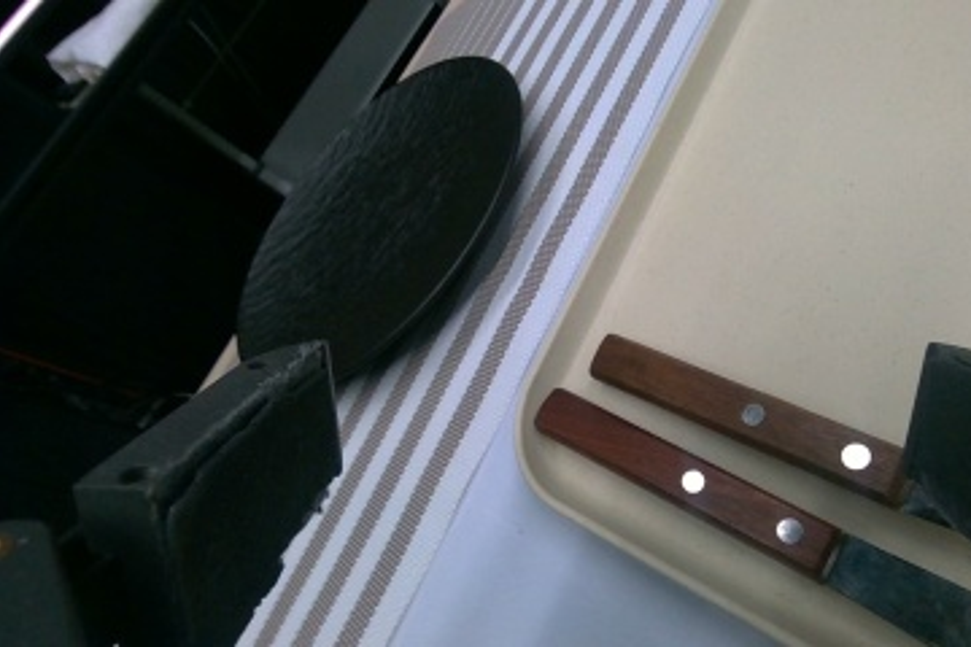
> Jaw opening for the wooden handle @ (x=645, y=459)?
~13 millimeters
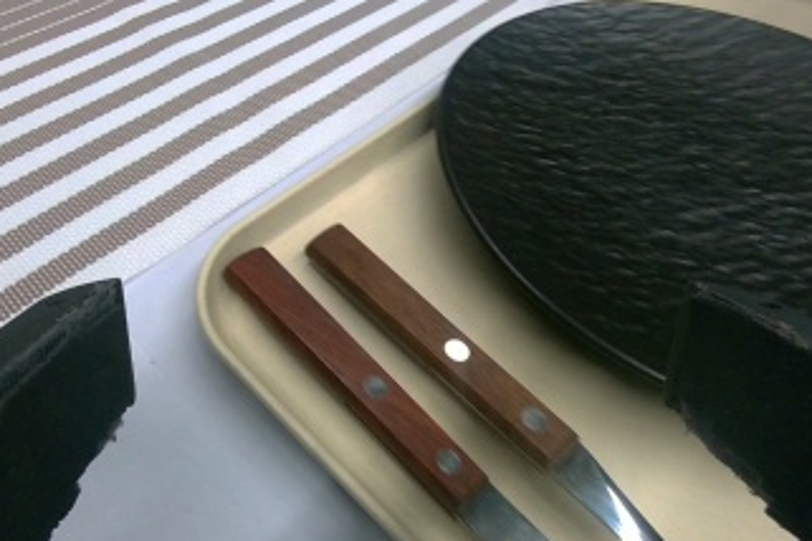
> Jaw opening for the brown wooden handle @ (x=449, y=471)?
~13 millimeters
